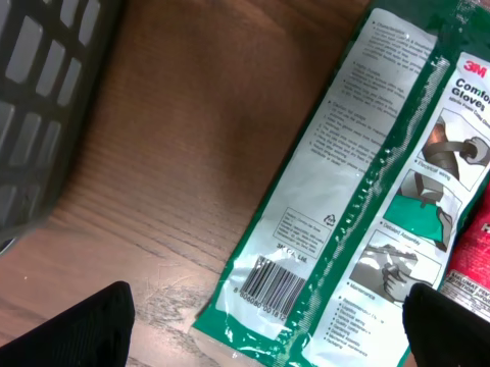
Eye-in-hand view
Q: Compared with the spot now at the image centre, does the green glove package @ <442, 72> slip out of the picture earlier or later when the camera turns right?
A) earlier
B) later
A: B
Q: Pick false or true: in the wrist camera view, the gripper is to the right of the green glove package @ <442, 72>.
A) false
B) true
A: A
